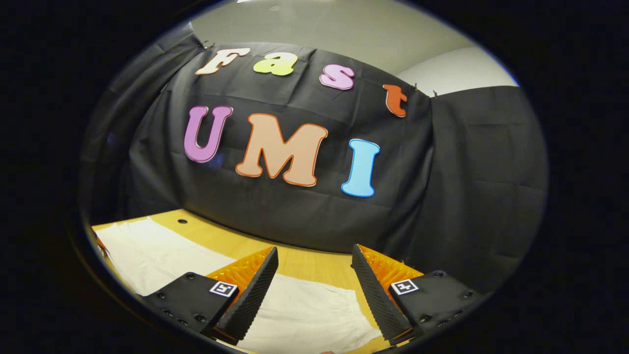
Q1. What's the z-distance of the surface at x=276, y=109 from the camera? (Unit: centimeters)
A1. 61.6 centimeters or so.

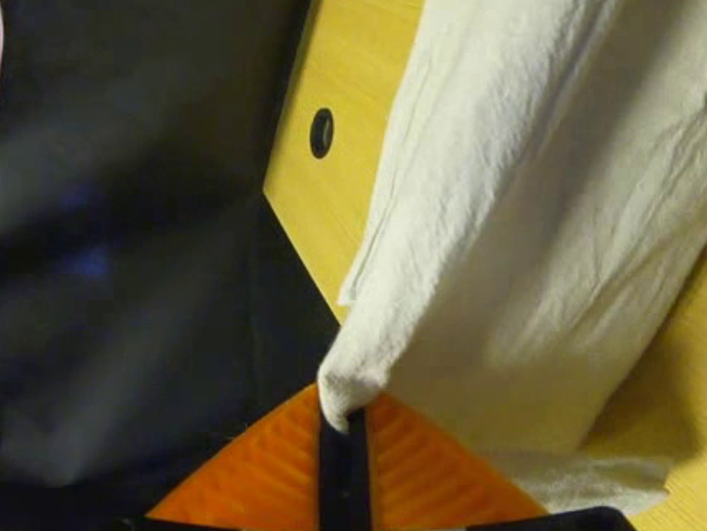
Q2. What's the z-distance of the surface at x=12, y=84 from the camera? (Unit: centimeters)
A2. 39.7 centimeters or so.

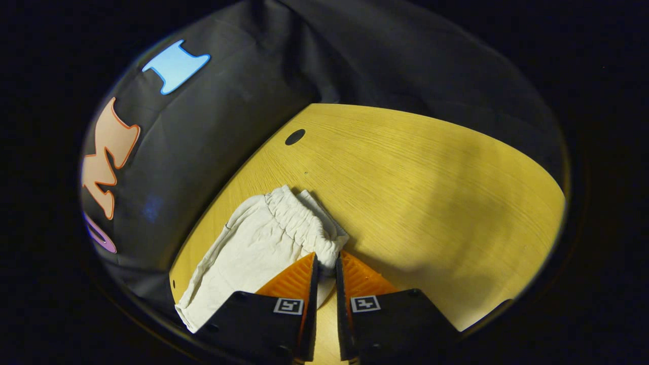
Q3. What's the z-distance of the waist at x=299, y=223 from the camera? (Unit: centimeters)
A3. 18.4 centimeters or so.

